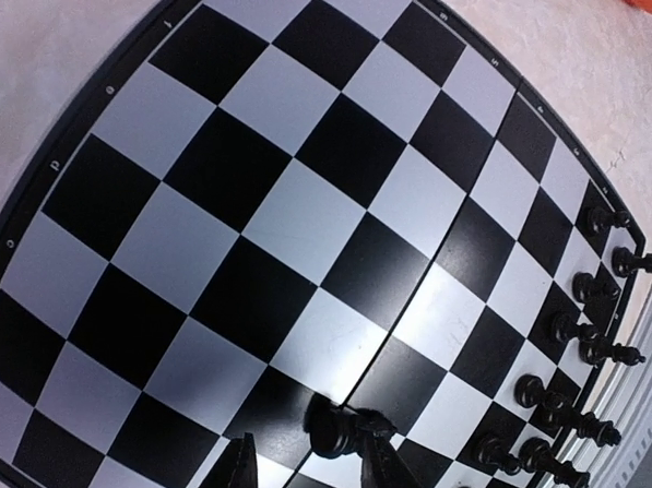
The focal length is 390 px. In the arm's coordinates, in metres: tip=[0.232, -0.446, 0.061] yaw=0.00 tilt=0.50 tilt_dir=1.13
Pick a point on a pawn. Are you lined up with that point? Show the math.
Pawn: pixel (536, 455)
Where the gripper would land: (284, 407)
Gap right in the picture ≈ 0.121 m
Gap up in the picture ≈ -0.048 m
Picture right, in the arm's axes = (cos(yaw), sin(yaw)) = (cos(0.00), sin(0.00)) = (1.000, 0.000)
Picture up, in the arm's axes = (-sin(yaw), cos(yaw)) = (0.000, 1.000)
Move = gap right × picture right + gap up × picture up = 0.121 × (1.000, 0.000) + (-0.048) × (0.000, 1.000) = (0.121, -0.048) m
New position = tip + move = (0.232, -0.446) + (0.121, -0.048) = (0.353, -0.494) m
Length of the move = √(0.121² + (-0.048)²) = 0.130 m
Lined up (within 0.02 m)? 0.130 ≥ 0.02, so no
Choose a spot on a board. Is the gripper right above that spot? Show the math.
Board: pixel (294, 201)
Where the gripper would land: (284, 407)
Gap right in the picture ≈ 0.005 m
Gap up in the picture ≈ 0.071 m
Picture right, in the arm's axes = (cos(yaw), sin(yaw)) = (cos(0.00), sin(0.00)) = (1.000, 0.000)
Picture up, in the arm's axes = (-sin(yaw), cos(yaw)) = (0.000, 1.000)
Move = gap right × picture right + gap up × picture up = 0.005 × (1.000, 0.000) + 0.071 × (0.000, 1.000) = (0.005, 0.071) m
New position = tip + move = (0.232, -0.446) + (0.005, 0.071) = (0.237, -0.375) m
Length of the move = √(0.005² + 0.071²) = 0.071 m
Lined up (within 0.02 m)? 0.071 ≥ 0.02, so no
